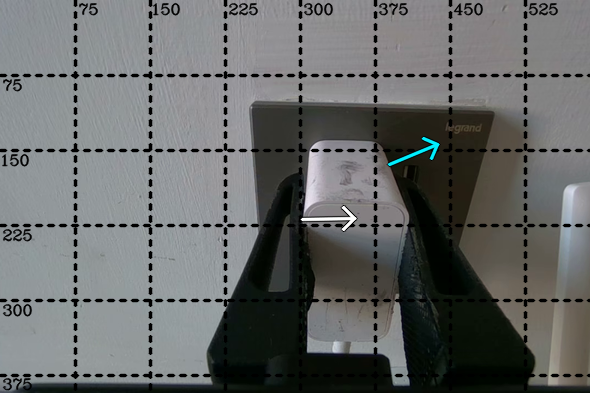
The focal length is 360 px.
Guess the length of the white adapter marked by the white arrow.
Approx. 6.9 cm

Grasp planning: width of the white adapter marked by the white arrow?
Approx. 2.7 cm

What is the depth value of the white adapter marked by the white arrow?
Approx. 9.6 cm

